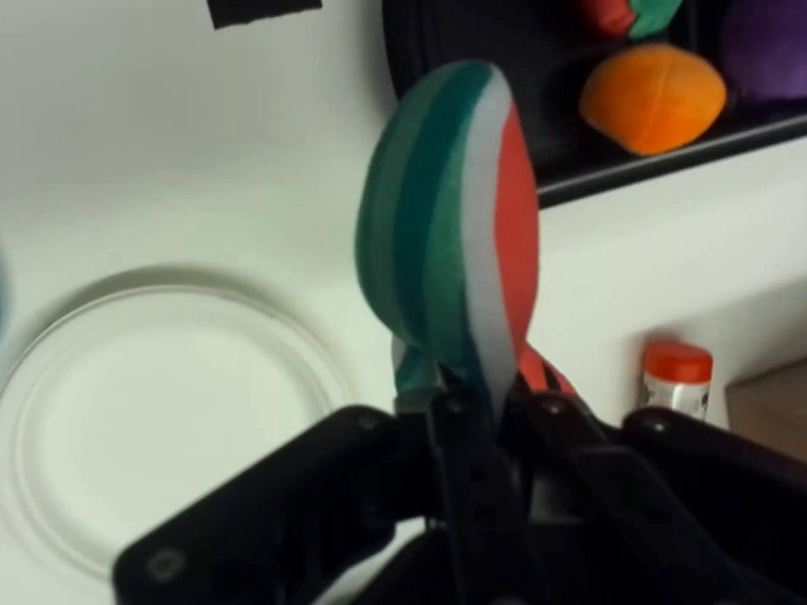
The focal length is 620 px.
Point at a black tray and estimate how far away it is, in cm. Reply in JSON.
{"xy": [418, 35], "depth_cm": 26.8}
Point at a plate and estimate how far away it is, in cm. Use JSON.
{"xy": [169, 419], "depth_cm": 32.1}
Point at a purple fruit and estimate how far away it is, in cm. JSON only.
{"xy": [804, 42], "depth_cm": 27.1}
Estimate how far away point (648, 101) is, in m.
0.274
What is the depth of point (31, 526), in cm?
31.3
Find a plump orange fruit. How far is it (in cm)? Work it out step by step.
Location: (653, 99)
Edges: (601, 62), (706, 130)
Size in pixels = √((706 - 601)² + (130 - 62)²) = 125 px
Actual size ≈ 5.6 cm
Depth = focal length × actual size / size in pixels = 620 × 5.6 / 125 = 27.8 cm
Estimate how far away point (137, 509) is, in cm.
33.0
